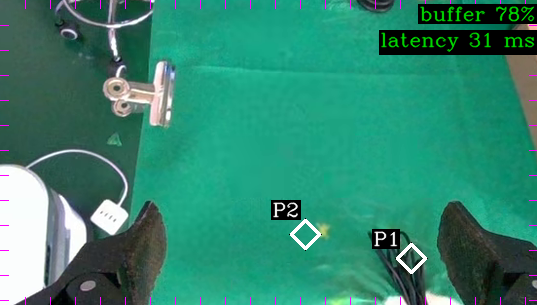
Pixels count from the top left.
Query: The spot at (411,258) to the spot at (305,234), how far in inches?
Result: Taking depth into account, the spot at (411,258) and the spot at (305,234) are 3.9 inches apart.
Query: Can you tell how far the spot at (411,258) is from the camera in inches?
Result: From where the picture was taken, the spot at (411,258) is about 14.9 inches away.
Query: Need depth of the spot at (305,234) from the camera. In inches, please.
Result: In camera coordinates, the spot at (305,234) has a depth of 15.2 inches.
